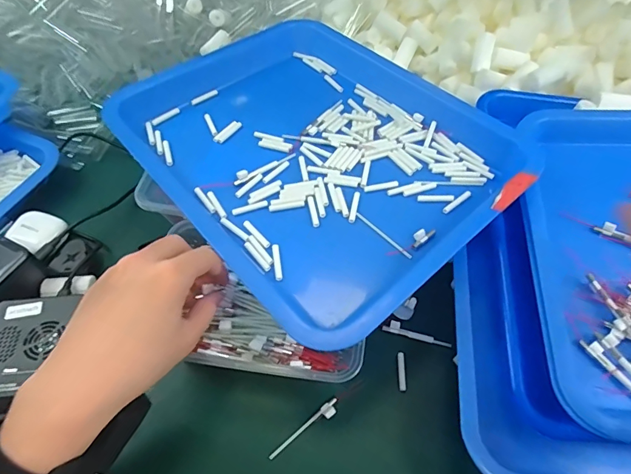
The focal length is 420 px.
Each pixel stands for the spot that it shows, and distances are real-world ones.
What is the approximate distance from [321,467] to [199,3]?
0.538 meters

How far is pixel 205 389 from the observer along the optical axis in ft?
1.160

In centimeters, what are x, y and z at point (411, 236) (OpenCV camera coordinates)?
(7.8, 0.0, 34.0)

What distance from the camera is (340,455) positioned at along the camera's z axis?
1.030 ft

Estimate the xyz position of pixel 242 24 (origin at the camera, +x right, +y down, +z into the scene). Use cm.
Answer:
(-9.6, -28.2, 56.6)

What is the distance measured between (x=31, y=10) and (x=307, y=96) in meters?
0.372

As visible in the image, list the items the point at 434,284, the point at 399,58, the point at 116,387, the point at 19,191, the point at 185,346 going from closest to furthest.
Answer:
the point at 116,387 → the point at 185,346 → the point at 434,284 → the point at 19,191 → the point at 399,58

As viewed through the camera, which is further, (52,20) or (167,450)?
(52,20)

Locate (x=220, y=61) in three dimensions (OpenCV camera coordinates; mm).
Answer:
(-103, -191, 463)

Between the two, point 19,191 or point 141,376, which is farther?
point 19,191

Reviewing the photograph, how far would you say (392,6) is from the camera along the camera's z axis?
21.13 inches

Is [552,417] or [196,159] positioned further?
[196,159]

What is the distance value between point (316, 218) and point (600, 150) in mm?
281

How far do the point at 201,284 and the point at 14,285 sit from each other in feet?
0.554

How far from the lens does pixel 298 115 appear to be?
0.426 meters

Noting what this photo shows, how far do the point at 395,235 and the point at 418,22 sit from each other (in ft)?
1.032

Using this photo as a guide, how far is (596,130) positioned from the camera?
388 millimetres

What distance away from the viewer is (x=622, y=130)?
1.258 feet

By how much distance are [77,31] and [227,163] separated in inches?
13.29

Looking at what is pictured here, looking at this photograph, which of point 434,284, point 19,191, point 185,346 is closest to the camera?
point 185,346

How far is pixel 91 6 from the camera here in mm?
549

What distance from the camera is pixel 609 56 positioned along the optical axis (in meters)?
0.451

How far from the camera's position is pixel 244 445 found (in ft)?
1.060
